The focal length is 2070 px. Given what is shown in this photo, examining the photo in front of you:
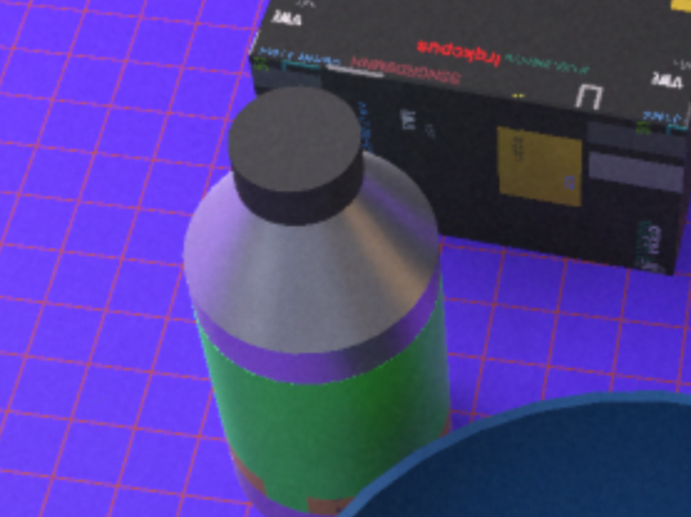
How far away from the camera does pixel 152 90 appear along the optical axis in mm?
655

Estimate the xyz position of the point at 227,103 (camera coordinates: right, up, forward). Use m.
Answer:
(-0.037, 0.048, 0.650)

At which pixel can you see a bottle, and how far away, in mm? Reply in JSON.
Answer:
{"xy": [316, 309], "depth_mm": 477}

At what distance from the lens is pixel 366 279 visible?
0.478 m

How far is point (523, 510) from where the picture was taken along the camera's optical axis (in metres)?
0.517

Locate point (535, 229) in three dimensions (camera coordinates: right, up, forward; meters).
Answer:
(0.055, 0.008, 0.598)

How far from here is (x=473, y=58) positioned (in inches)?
22.06

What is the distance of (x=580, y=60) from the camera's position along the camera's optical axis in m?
0.557

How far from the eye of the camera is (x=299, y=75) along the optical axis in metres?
0.569

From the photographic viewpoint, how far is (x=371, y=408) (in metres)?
0.507

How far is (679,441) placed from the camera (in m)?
0.506

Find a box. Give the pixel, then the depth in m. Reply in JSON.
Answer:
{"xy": [508, 70], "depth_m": 0.557}
